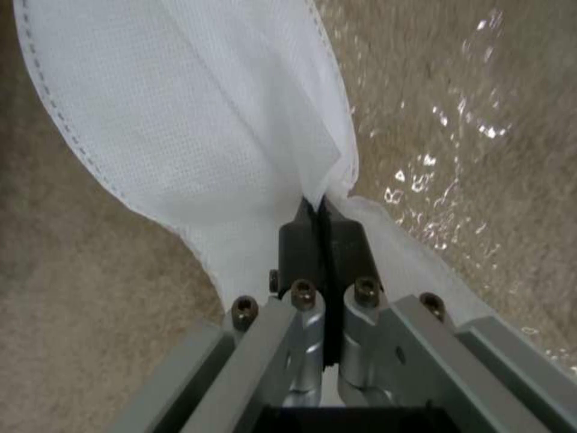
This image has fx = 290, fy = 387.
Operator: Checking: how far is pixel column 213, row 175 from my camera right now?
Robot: ~15.1cm
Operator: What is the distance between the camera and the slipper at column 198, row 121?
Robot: ~14.8cm
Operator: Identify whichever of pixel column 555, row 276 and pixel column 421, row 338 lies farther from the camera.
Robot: Pixel column 555, row 276
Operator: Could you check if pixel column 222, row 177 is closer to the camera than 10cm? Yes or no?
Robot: No
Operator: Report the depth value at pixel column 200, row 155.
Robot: ~14.9cm
